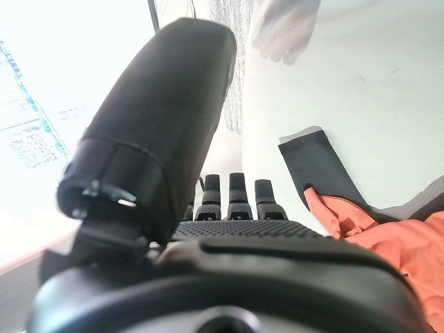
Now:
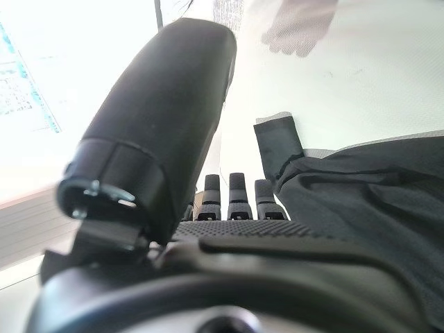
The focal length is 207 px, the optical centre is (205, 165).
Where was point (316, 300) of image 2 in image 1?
on the gripper
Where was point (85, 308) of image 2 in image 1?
on the gripper
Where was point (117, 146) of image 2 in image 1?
on the gripper
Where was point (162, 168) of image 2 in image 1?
on the gripper
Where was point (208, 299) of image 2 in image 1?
on the gripper
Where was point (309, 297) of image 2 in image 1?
on the gripper
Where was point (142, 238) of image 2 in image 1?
on the gripper
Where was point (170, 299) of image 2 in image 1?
on the gripper
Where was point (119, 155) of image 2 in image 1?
on the gripper
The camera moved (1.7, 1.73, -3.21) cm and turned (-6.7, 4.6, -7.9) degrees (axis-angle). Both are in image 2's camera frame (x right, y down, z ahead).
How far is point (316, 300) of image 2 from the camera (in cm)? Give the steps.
In image 1: it moves with the camera, so can't triangulate
Depth by eye ~ 4.3 cm
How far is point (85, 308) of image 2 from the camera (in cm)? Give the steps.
In image 1: it moves with the camera, so can't triangulate
Depth by eye ~ 4.2 cm
